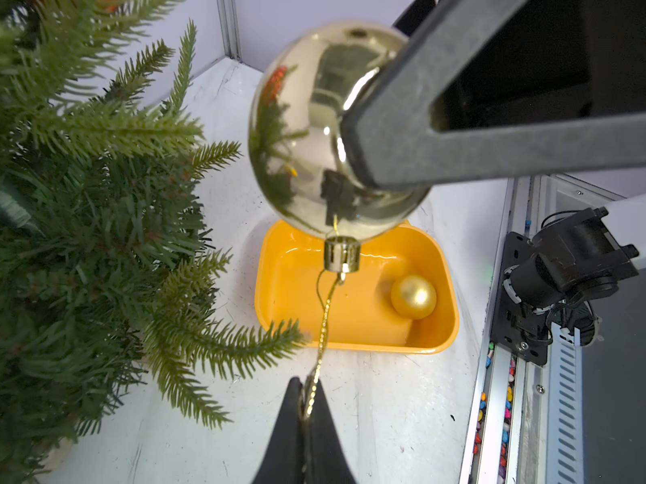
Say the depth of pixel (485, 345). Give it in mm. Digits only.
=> 399
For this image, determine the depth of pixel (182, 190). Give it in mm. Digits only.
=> 113
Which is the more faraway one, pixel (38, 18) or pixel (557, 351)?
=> pixel (557, 351)
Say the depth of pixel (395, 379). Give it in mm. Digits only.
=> 357
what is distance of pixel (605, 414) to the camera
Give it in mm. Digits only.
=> 376
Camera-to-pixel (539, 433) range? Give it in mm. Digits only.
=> 353
